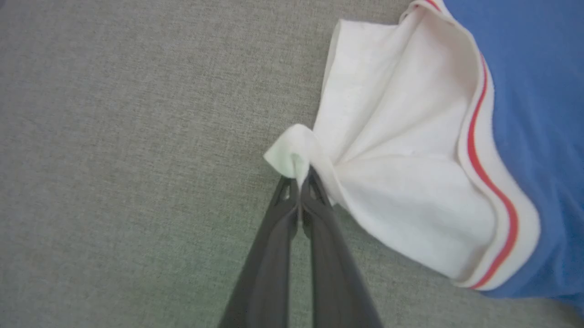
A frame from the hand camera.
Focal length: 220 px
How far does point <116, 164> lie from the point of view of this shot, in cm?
11.4 cm
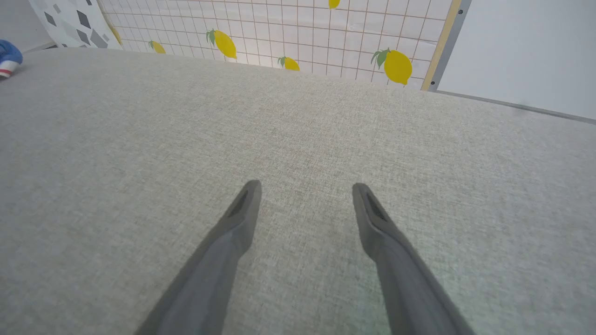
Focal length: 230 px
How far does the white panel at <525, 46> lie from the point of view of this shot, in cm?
65.0 cm
